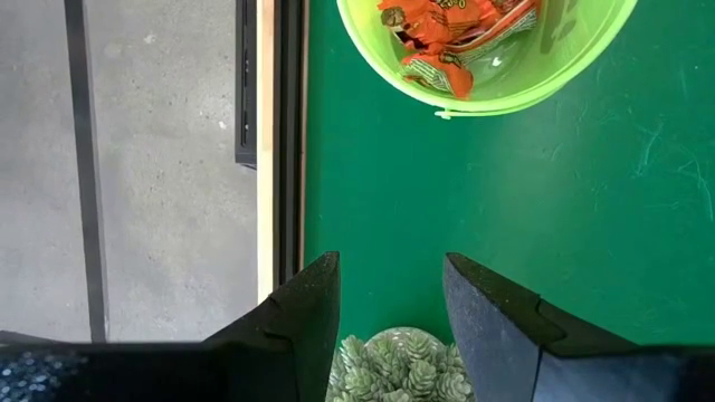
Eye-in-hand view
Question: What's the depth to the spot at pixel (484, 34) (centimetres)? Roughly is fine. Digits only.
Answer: 25

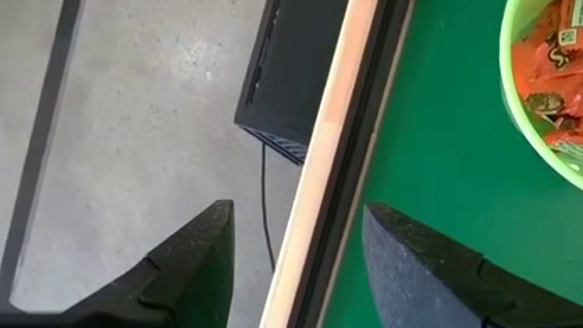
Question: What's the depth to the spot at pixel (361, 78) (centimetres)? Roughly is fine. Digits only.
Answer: 32

